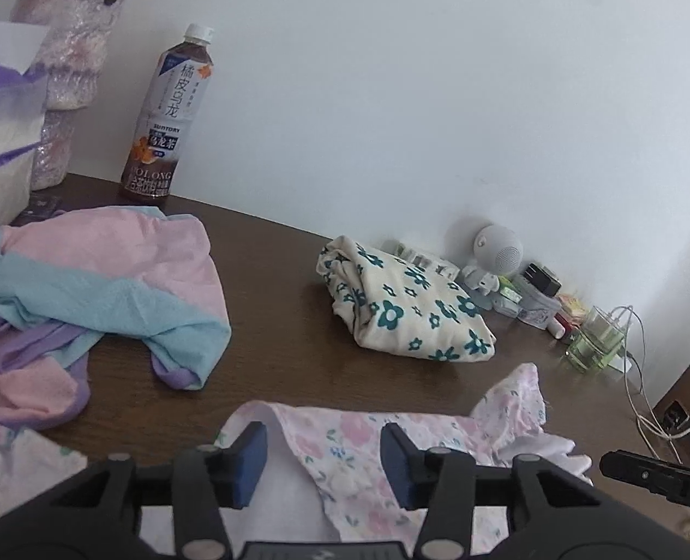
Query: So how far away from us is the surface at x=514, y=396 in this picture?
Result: Approximately 329 millimeters.
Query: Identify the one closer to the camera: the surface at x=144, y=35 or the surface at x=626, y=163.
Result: The surface at x=144, y=35, it seems.
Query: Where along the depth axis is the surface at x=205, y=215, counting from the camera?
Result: About 461 millimeters.
